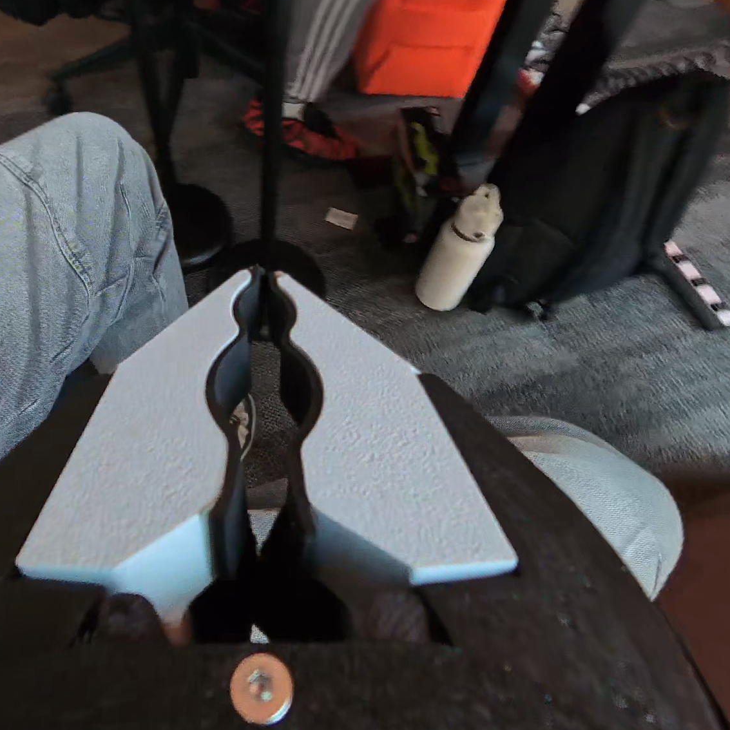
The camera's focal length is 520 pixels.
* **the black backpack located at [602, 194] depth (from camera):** 36 inches
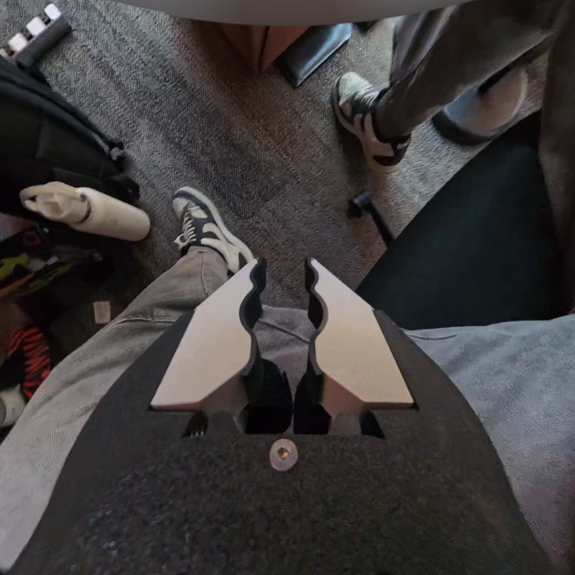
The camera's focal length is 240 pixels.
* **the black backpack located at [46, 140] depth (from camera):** 19 inches
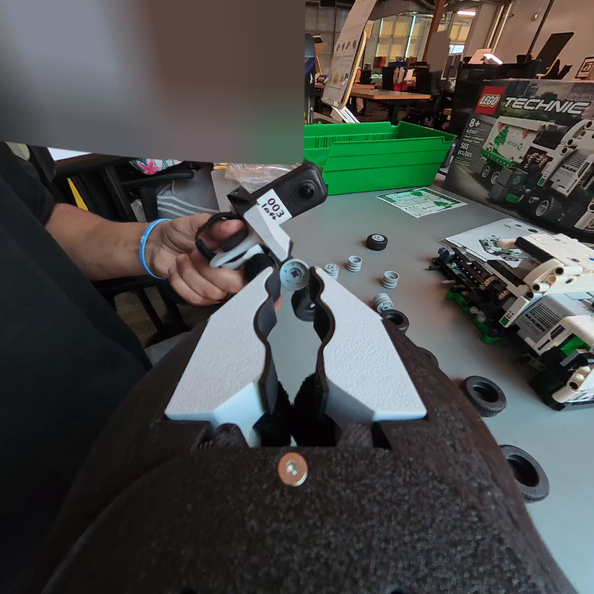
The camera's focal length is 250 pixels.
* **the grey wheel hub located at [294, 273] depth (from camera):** 6 inches
